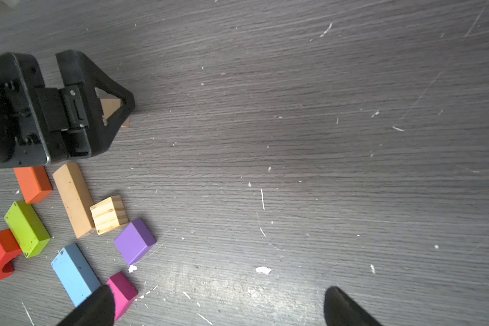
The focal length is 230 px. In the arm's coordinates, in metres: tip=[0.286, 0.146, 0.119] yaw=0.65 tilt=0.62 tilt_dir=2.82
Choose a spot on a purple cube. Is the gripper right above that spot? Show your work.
Purple cube: pixel (135, 241)
Spot straight below the gripper: (263, 234)
Offset right in the picture ≈ -0.118 m
Offset up in the picture ≈ -0.012 m
Picture right, in the arm's axes = (cos(yaw), sin(yaw)) = (cos(0.65), sin(0.65)) = (0.796, 0.605)
Picture up, in the arm's axes = (-sin(yaw), cos(yaw)) = (-0.605, 0.796)
Move = offset right × picture right + offset up × picture up = -0.118 × (0.796, 0.605) + (-0.012) × (-0.605, 0.796) = (-0.087, -0.081) m
Goal = tip + move = (0.286, 0.146) + (-0.087, -0.081) = (0.199, 0.065) m
Distance to move = √((-0.087)² + (-0.081)²) = 0.119 m
Lined up (within 0.02 m)? 0.119 ≥ 0.02, so no
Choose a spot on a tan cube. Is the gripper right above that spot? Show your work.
Tan cube: pixel (108, 212)
Spot straight below the gripper: (263, 234)
Offset right in the picture ≈ -0.152 m
Offset up in the picture ≈ 0.012 m
Picture right, in the arm's axes = (cos(yaw), sin(yaw)) = (cos(0.65), sin(0.65)) = (0.796, 0.605)
Picture up, in the arm's axes = (-sin(yaw), cos(yaw)) = (-0.605, 0.796)
Move = offset right × picture right + offset up × picture up = -0.152 × (0.796, 0.605) + 0.012 × (-0.605, 0.796) = (-0.128, -0.082) m
Goal = tip + move = (0.286, 0.146) + (-0.128, -0.082) = (0.158, 0.064) m
Distance to move = √((-0.128)² + (-0.082)²) = 0.152 m
Lined up (within 0.02 m)? 0.152 ≥ 0.02, so no
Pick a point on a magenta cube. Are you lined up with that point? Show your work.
Magenta cube: pixel (124, 291)
Spot straight below the gripper: (263, 234)
Offset right in the picture ≈ -0.134 m
Offset up in the picture ≈ -0.061 m
Picture right, in the arm's axes = (cos(yaw), sin(yaw)) = (cos(0.65), sin(0.65)) = (0.796, 0.605)
Picture up, in the arm's axes = (-sin(yaw), cos(yaw)) = (-0.605, 0.796)
Move = offset right × picture right + offset up × picture up = -0.134 × (0.796, 0.605) + (-0.061) × (-0.605, 0.796) = (-0.070, -0.130) m
Goal = tip + move = (0.286, 0.146) + (-0.070, -0.130) = (0.216, 0.016) m
Distance to move = √((-0.070)² + (-0.130)²) = 0.148 m
Lined up (within 0.02 m)? 0.148 ≥ 0.02, so no
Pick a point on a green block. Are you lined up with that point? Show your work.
Green block: pixel (32, 235)
Spot straight below the gripper: (263, 234)
Offset right in the picture ≈ -0.264 m
Offset up in the picture ≈ -0.019 m
Picture right, in the arm's axes = (cos(yaw), sin(yaw)) = (cos(0.65), sin(0.65)) = (0.796, 0.605)
Picture up, in the arm's axes = (-sin(yaw), cos(yaw)) = (-0.605, 0.796)
Move = offset right × picture right + offset up × picture up = -0.264 × (0.796, 0.605) + (-0.019) × (-0.605, 0.796) = (-0.199, -0.175) m
Goal = tip + move = (0.286, 0.146) + (-0.199, -0.175) = (0.087, -0.029) m
Distance to move = √((-0.199)² + (-0.175)²) = 0.265 m
Lined up (within 0.02 m)? 0.265 ≥ 0.02, so no
